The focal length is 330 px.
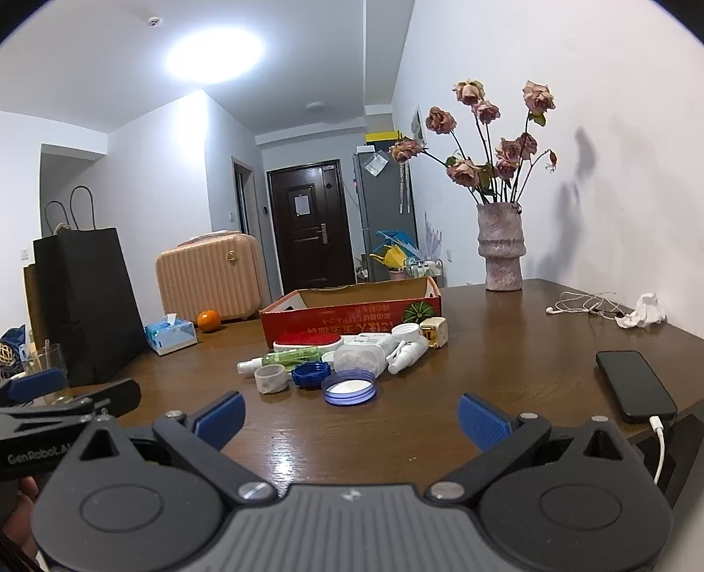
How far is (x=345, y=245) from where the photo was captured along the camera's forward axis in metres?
5.134

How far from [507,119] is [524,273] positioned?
580 millimetres

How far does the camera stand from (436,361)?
1.517ft

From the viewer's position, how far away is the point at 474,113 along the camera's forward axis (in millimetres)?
617

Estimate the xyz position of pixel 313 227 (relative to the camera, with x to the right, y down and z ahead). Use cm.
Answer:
(-62.8, -140.4, 506.8)

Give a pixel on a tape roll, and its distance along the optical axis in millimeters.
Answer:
(271, 379), 423 millimeters

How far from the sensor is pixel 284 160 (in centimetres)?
479.6

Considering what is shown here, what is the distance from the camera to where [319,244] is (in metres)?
5.137

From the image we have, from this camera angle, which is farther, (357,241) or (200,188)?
(357,241)

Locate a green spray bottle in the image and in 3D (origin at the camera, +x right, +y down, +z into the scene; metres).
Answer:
(282, 359), at (-0.106, 0.065, 0.483)

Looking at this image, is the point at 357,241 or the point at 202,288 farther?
the point at 357,241

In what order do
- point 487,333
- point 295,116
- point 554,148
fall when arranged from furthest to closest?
1. point 295,116
2. point 554,148
3. point 487,333

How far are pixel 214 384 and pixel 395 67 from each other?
3.338 m

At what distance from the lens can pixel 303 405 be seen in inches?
15.21

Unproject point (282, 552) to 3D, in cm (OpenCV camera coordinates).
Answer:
(-1.1, 3.8, 4.2)

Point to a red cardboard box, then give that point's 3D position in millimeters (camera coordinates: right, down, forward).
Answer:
[348, 310], at (-8, -9, 574)

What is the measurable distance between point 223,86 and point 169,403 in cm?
354.8

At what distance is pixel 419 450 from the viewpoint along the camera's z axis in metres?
0.276

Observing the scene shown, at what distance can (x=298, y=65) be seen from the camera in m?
2.539

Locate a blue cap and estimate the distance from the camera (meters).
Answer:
(310, 374), 0.450 meters

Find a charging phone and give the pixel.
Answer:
(636, 385)

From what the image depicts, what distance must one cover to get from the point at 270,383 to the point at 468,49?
60.39 inches

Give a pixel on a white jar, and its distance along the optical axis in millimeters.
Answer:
[359,357], 434 millimeters
